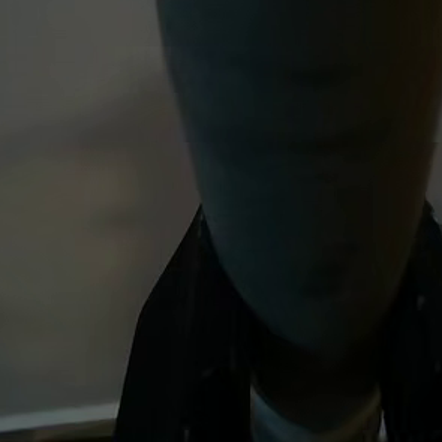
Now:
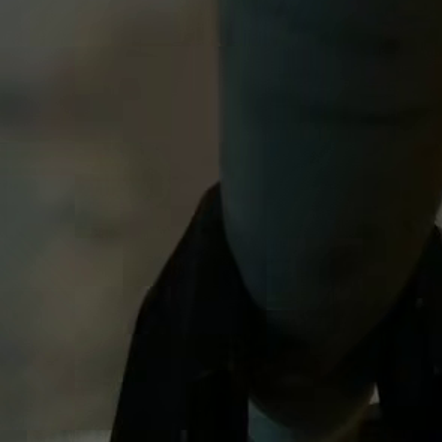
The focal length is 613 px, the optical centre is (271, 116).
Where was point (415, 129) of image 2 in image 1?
on the gripper
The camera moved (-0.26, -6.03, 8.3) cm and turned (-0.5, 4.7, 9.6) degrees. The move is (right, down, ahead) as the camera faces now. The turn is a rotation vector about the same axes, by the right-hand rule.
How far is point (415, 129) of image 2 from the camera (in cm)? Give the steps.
In image 1: it moves with the camera, so can't triangulate
Depth by eye ≈ 5.7 cm
